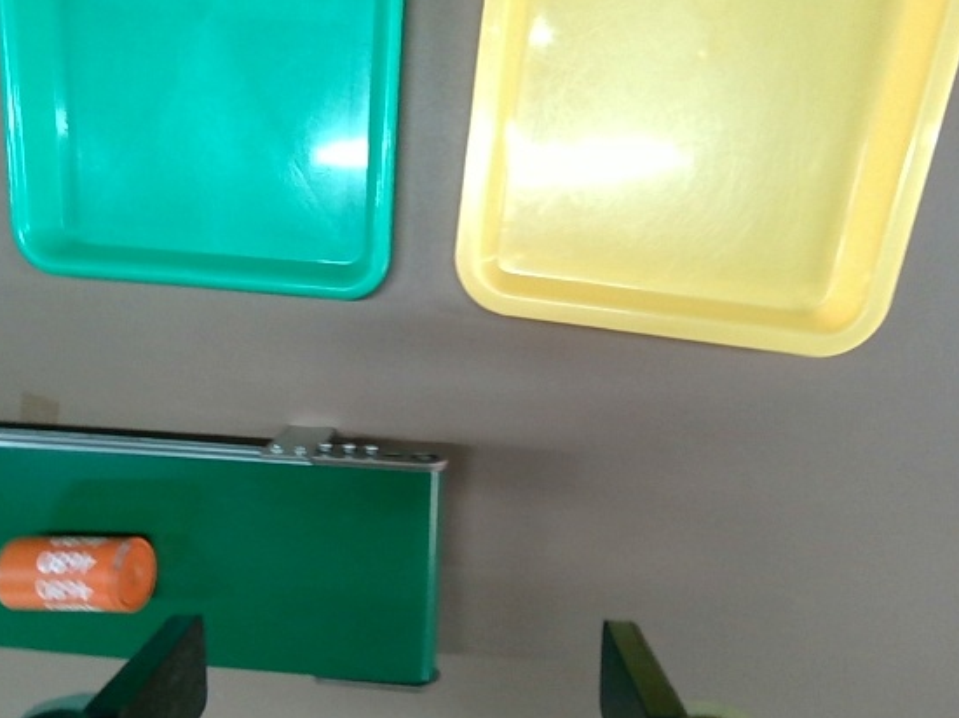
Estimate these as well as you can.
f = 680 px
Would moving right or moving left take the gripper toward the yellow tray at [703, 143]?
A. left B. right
B
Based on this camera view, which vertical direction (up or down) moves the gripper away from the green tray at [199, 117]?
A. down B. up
A
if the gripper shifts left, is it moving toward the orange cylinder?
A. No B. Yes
B
